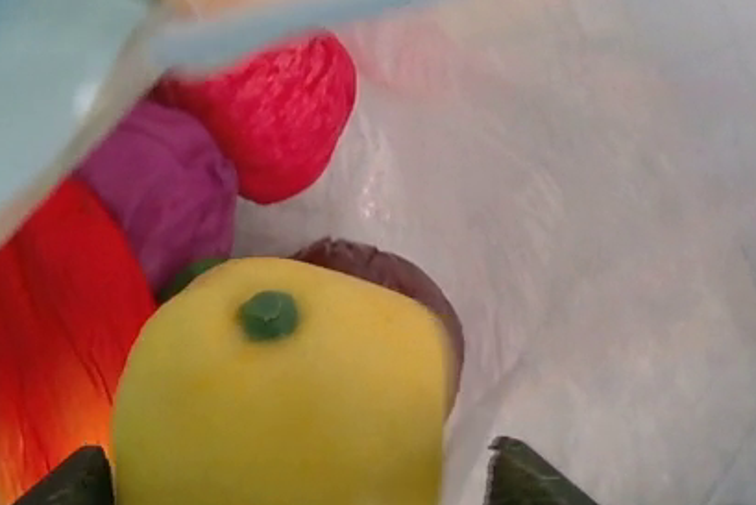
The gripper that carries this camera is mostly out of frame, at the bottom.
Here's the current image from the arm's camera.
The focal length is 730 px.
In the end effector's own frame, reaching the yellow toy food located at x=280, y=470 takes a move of 0.003 m to the left, 0.003 m up and 0.001 m back.
